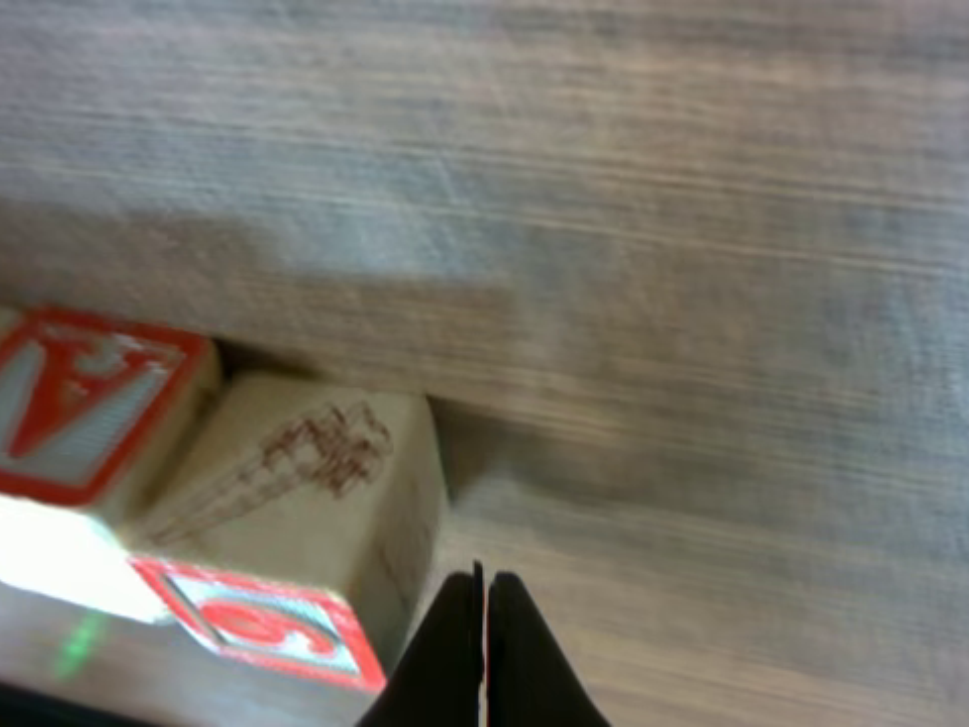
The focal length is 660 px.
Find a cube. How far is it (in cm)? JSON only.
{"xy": [281, 546], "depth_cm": 7.6}
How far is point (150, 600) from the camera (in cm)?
8.6
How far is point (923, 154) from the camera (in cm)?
5.4
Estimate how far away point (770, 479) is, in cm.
8.6
